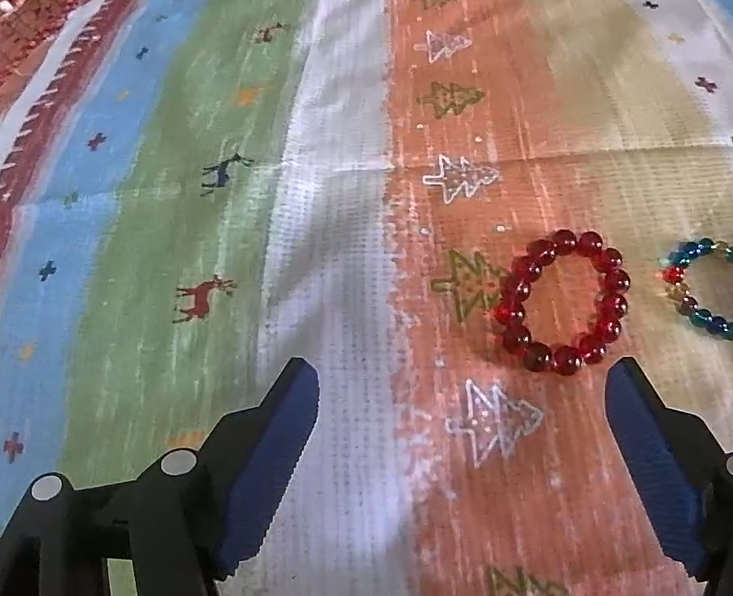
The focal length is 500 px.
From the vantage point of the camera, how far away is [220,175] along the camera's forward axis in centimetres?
29.4

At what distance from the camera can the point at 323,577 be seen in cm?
18.3

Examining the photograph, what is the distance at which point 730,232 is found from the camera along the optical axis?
0.221 meters

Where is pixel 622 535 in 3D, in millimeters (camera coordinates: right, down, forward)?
(101, 104, 171)

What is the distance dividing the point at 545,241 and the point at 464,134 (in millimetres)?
91

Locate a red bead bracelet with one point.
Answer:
[562,300]

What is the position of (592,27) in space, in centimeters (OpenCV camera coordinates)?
(17.1, -21.3, 31.8)

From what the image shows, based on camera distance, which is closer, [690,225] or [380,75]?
[690,225]

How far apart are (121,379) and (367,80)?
0.246 m

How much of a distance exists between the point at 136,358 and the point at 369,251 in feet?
0.453

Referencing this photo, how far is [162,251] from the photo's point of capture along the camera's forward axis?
0.901 feet

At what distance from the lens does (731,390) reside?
0.611 ft

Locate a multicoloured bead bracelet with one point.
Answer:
(722, 291)

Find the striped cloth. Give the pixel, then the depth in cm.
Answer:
(324,208), 27.1 cm

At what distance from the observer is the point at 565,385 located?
8.16 inches

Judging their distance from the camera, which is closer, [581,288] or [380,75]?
[581,288]

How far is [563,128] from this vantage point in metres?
0.274

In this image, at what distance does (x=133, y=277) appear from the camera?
270 millimetres

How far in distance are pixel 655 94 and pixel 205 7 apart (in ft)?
1.354

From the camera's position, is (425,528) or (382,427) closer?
(425,528)
